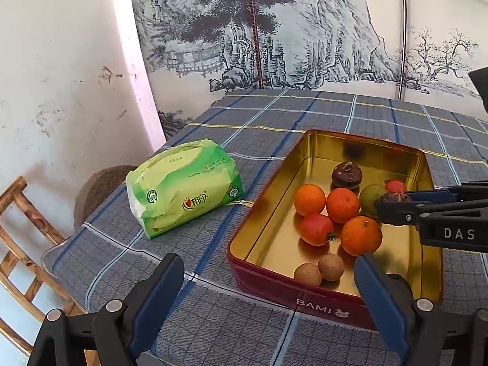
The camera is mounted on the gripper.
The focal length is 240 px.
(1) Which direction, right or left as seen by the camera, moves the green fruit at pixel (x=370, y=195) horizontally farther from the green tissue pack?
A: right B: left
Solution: A: right
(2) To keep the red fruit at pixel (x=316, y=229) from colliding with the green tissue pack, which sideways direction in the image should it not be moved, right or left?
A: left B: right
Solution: A: left
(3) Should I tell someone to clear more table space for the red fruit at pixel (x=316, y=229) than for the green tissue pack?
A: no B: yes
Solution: A: no
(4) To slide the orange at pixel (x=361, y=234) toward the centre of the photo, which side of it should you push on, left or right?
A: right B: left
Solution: A: right
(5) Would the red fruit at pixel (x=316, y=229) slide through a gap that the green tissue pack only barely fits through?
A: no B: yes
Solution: B: yes
